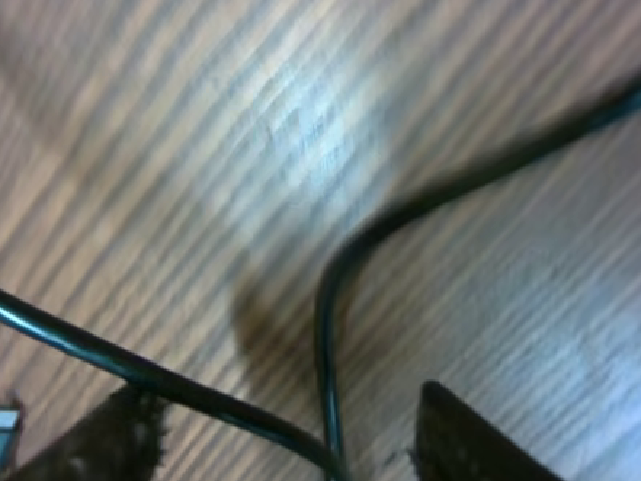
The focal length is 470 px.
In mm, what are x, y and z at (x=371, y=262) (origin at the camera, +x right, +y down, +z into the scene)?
(13, 6, 124)

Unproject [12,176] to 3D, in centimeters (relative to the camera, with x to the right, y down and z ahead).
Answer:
(-9.3, -1.9, 13.7)

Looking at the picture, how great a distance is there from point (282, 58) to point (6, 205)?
96 millimetres

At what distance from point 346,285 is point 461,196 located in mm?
37

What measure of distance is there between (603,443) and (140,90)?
15.3cm

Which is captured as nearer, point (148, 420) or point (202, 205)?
point (148, 420)

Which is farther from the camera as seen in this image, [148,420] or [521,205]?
[521,205]

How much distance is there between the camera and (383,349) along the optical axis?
5.06 inches

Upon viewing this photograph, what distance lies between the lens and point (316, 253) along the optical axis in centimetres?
12.6

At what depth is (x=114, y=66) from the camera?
0.125m

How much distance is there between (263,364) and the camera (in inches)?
5.32

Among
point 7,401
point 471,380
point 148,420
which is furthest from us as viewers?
point 7,401

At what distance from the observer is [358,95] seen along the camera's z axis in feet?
0.383

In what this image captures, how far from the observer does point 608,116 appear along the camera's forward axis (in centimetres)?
10.9

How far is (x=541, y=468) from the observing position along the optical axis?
0.210 ft

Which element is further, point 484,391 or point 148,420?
point 484,391

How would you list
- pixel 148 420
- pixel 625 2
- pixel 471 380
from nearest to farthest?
pixel 148 420
pixel 625 2
pixel 471 380

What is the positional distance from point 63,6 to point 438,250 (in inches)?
4.77

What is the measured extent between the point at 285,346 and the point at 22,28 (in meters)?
0.117

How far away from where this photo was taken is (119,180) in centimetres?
13.1

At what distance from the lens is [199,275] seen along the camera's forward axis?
5.23 inches

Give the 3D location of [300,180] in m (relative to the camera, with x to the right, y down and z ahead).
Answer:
(-0.005, -0.016, 0.123)
